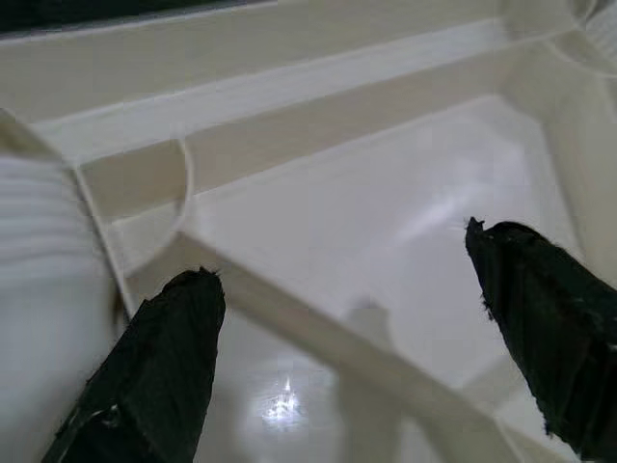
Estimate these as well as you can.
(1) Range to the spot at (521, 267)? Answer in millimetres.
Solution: 80 millimetres
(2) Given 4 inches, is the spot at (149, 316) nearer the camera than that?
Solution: Yep
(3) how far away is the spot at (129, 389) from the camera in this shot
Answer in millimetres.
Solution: 60 millimetres
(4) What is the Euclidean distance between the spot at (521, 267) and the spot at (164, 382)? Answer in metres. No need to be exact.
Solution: 0.07 metres
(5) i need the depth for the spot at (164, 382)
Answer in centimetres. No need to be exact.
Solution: 7 centimetres
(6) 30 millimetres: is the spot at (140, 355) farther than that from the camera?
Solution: Yep
